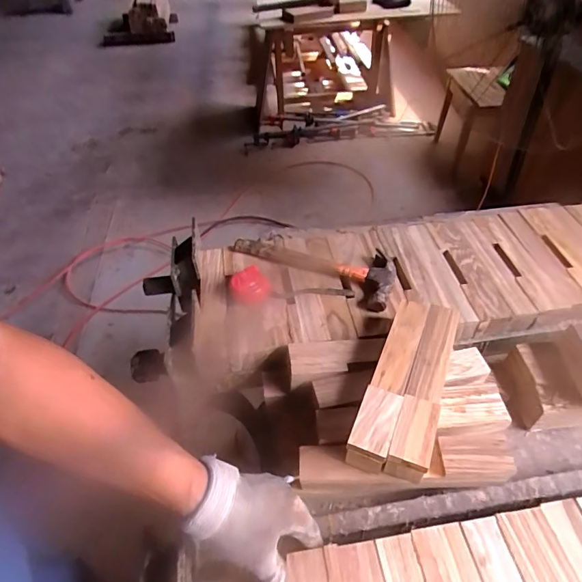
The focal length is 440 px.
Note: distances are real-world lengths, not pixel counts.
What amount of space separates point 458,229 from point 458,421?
408 mm

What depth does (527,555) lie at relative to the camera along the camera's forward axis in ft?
1.525

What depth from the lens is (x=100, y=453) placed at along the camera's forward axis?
387mm

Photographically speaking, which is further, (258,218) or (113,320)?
(258,218)

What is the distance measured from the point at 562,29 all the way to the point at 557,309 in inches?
37.86

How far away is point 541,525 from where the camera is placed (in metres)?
0.482

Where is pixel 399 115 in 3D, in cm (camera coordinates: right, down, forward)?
(66.1, -106.2, 263.8)

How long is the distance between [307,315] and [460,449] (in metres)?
0.289

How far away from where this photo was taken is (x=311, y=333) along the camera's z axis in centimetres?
67.3

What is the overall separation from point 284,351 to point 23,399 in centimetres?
36.0

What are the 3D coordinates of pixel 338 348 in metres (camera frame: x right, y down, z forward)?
(0.071, 0.086, 0.655)

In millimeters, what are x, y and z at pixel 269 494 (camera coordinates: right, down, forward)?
(-22, 208, 444)

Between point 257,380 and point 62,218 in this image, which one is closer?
point 257,380

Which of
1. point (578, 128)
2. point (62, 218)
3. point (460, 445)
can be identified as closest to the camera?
point (460, 445)

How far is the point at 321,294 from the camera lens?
2.396 feet

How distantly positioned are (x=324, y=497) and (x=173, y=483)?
25.0cm

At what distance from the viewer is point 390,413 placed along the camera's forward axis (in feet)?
1.697

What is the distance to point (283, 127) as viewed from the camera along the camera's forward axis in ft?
8.906

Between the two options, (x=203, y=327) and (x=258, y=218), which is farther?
(x=258, y=218)

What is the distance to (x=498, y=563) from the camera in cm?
46.3

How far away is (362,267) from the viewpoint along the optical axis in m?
0.742

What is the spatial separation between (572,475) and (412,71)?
2.233 metres

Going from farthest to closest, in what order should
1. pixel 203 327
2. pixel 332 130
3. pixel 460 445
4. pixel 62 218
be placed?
1. pixel 332 130
2. pixel 62 218
3. pixel 203 327
4. pixel 460 445
